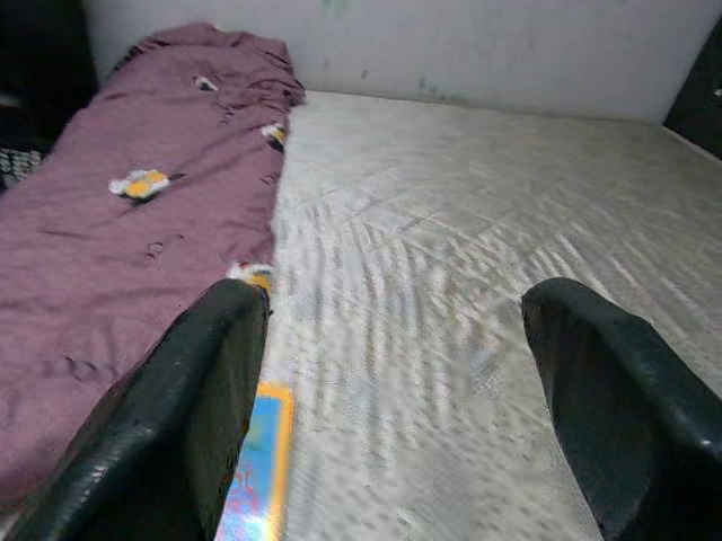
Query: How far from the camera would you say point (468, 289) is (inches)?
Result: 27.6
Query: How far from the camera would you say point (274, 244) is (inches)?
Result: 28.8
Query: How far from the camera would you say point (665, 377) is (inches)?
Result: 2.5
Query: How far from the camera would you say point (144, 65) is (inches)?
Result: 44.4
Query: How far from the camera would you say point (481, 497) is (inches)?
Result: 17.5
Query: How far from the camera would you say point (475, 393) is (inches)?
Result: 21.3
